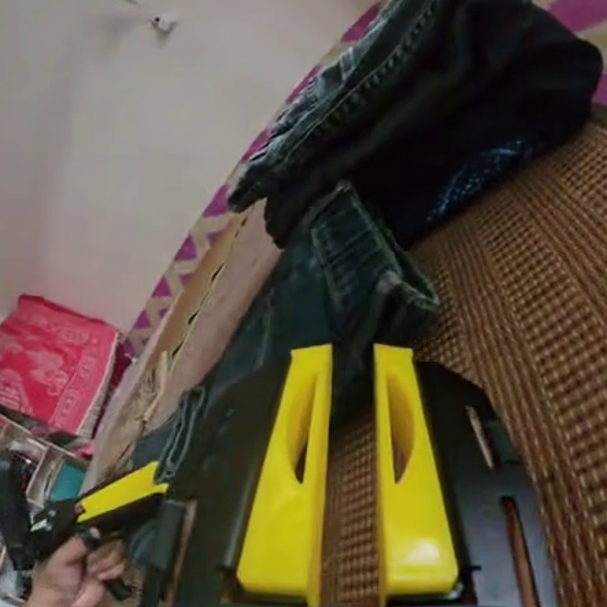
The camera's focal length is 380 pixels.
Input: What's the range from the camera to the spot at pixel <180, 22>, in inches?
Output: 64.6in
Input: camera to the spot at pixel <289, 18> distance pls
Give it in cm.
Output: 160.4cm
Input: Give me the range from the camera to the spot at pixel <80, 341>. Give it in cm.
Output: 277.9cm
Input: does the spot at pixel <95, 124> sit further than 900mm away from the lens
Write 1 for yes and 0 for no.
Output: 1
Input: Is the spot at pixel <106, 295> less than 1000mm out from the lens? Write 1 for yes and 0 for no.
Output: 0
